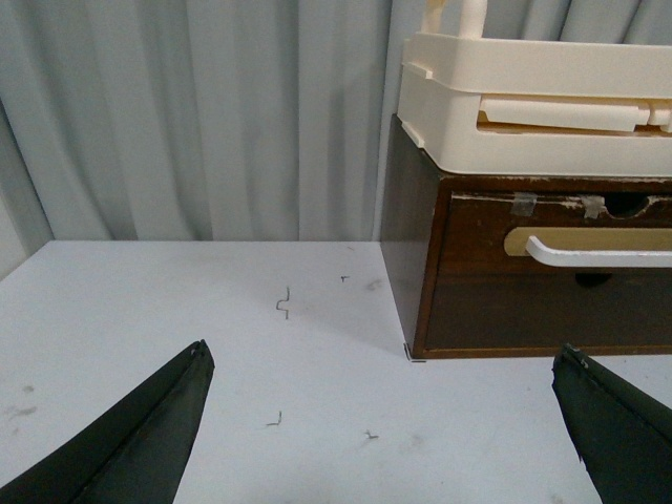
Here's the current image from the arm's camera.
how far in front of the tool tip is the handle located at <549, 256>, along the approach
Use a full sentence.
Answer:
To be level with the handle located at <549, 256>, the gripper must still advance 23.7 cm.
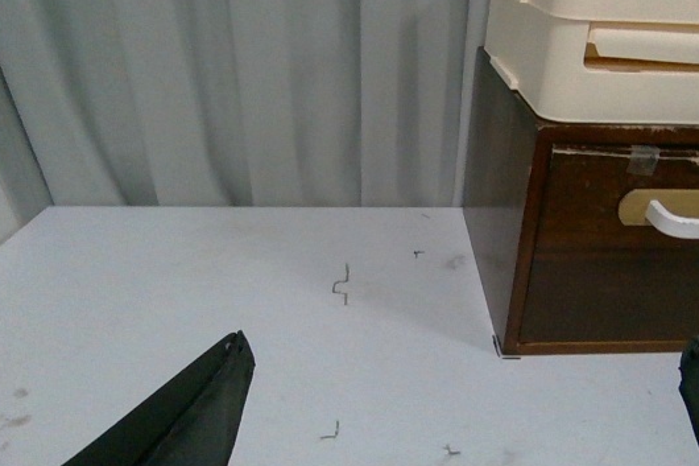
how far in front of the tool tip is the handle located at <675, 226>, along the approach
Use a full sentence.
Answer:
To be level with the handle located at <675, 226>, the gripper must still advance 23.7 cm.
